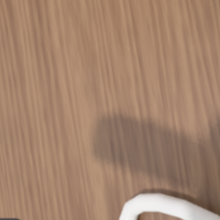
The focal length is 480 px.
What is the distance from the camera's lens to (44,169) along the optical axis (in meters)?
0.205

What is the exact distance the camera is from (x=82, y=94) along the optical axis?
19.4 cm

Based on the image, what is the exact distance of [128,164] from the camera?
182 mm

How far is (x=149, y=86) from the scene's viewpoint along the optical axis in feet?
0.582
